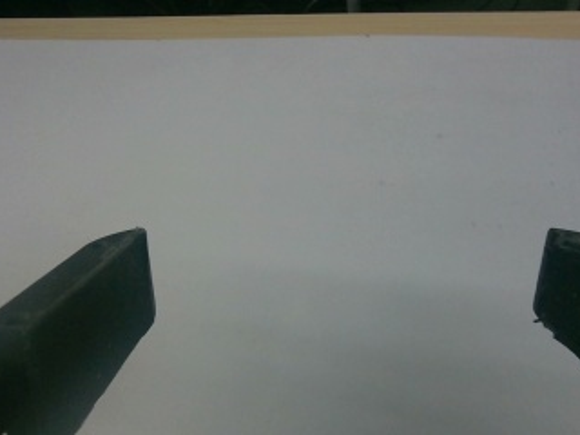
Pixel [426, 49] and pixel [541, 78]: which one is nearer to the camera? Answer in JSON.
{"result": "pixel [541, 78]"}
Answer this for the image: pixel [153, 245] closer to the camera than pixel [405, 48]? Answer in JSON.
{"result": true}
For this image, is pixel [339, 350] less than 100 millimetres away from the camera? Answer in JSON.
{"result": false}
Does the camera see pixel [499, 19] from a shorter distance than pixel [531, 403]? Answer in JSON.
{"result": false}
